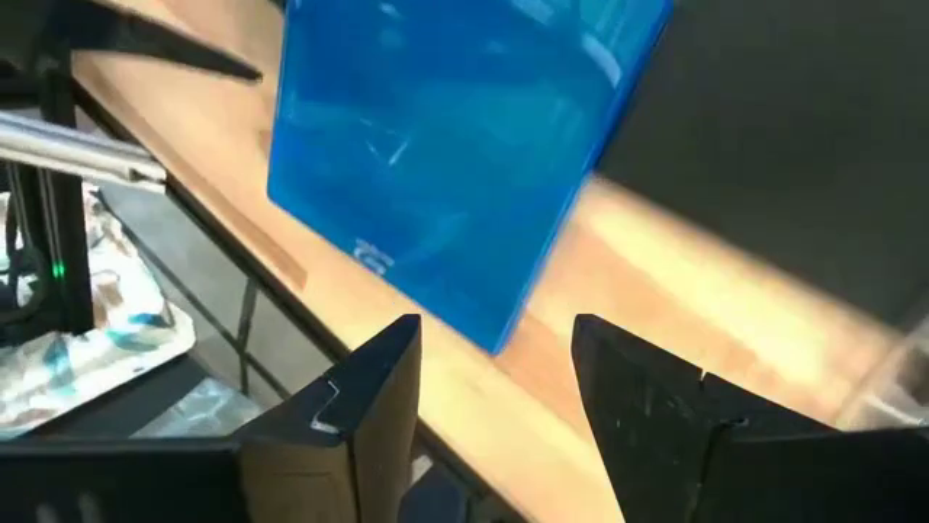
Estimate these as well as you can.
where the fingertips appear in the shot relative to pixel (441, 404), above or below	above
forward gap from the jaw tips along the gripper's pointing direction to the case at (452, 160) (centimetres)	8
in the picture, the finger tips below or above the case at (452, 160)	below
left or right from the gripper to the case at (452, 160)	left
